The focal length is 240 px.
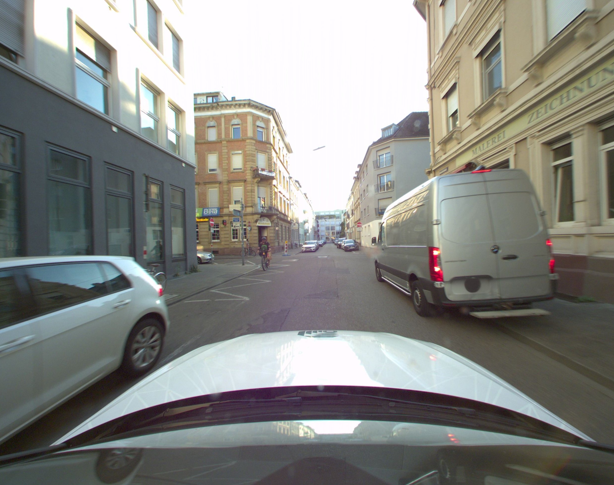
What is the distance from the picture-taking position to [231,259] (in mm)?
23154

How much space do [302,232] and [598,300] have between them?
5318 cm

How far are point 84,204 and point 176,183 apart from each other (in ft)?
13.1

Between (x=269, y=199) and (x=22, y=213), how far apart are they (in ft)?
75.2

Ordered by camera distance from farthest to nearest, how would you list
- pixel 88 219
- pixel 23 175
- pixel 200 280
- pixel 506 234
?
pixel 200 280 → pixel 88 219 → pixel 23 175 → pixel 506 234

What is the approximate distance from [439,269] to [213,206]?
26.9 meters

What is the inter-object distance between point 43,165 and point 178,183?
16.8 feet

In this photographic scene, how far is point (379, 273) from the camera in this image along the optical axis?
852 centimetres

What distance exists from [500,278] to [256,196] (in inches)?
994

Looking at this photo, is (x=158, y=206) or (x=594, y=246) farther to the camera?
(x=158, y=206)

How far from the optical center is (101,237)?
23.4 feet

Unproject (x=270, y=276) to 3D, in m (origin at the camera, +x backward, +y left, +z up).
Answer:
(-10.16, 1.51, -1.40)

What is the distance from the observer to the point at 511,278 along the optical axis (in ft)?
12.4

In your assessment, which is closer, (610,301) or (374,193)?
(610,301)

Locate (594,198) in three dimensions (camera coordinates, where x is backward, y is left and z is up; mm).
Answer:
(-4853, -6049, 916)

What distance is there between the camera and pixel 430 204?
4078 millimetres

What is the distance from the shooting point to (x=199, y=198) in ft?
88.7

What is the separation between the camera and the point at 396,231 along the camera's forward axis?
5.92 metres

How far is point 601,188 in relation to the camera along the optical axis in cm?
481

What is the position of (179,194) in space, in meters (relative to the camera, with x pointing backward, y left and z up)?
(-11.35, 5.86, 2.19)

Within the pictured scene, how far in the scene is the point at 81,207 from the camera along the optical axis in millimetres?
7008

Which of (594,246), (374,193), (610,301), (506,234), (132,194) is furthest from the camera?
(374,193)

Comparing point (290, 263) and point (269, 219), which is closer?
point (290, 263)
